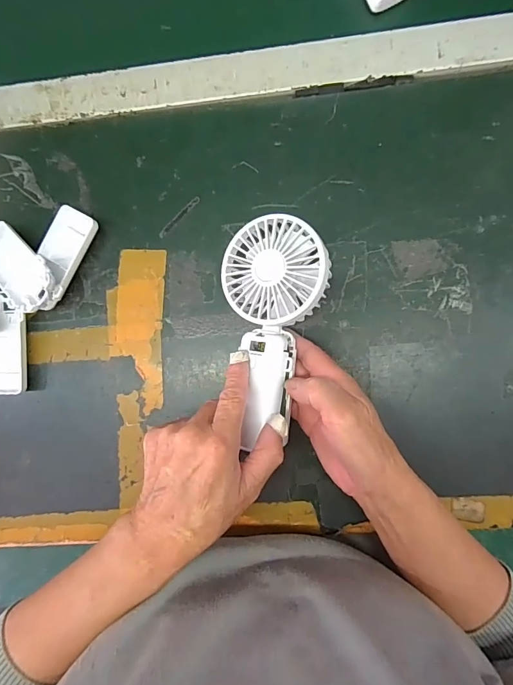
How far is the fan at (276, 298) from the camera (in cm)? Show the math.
Endpoints: (260, 216), (287, 440)
Actual size ≈ 18.1 cm
Size in the image = √((287 − 260)² + (440 − 216)²) = 226 px
Focal length ≈ 390 px
Distance from the camera = focal length × actual size / size in the image = 390 × 18.1 / 226 = 31.2 cm
